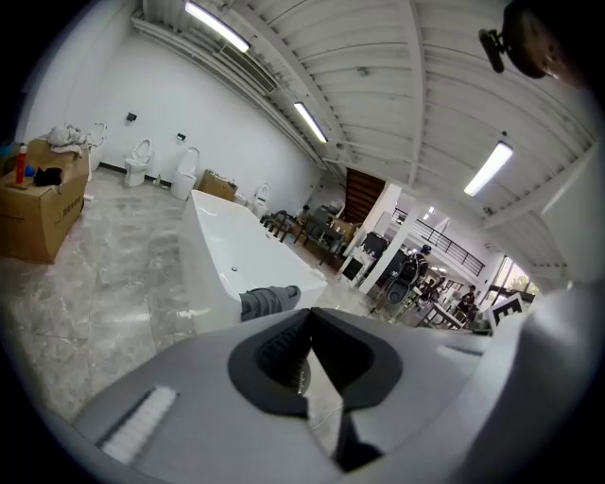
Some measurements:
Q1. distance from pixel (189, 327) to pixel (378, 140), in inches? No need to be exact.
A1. 144 inches

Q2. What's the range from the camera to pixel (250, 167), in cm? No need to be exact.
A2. 327 centimetres

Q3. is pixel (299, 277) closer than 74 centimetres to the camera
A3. no

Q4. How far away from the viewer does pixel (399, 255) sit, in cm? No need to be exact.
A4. 290 centimetres

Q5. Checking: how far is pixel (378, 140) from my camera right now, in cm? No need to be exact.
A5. 226 centimetres

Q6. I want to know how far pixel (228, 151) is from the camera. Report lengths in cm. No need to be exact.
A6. 269 centimetres

